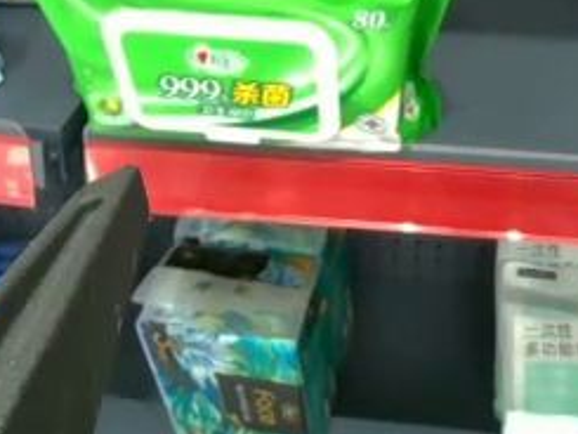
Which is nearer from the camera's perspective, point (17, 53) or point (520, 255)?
point (17, 53)

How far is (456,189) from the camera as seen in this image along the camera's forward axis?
0.41 meters

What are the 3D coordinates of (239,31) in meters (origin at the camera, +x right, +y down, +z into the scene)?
(-0.021, -0.085, 0.365)

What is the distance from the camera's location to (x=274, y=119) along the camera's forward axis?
396mm

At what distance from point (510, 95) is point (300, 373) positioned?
0.903 feet

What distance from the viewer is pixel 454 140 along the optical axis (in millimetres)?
412

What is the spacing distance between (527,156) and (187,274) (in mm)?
321

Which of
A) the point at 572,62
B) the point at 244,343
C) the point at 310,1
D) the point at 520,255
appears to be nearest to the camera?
the point at 310,1

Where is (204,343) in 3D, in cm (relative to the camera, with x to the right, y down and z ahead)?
(-6.2, 9.7, 60.3)

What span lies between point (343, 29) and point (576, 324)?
439 mm

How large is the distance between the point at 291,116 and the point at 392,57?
5.9cm

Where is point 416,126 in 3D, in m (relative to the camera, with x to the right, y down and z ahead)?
(0.069, -0.048, 0.414)

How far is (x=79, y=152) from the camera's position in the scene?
1.522ft

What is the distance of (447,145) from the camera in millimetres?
411

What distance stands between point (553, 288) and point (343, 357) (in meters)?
0.21

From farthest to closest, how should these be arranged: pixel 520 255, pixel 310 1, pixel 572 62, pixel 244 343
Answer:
pixel 520 255, pixel 244 343, pixel 572 62, pixel 310 1

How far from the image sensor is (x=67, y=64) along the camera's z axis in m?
0.50

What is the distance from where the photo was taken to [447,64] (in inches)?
18.89

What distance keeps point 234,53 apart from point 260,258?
295 mm

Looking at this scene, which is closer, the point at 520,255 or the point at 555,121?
the point at 555,121

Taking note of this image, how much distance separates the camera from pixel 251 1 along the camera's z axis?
360 millimetres

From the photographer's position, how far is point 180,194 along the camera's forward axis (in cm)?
43.6
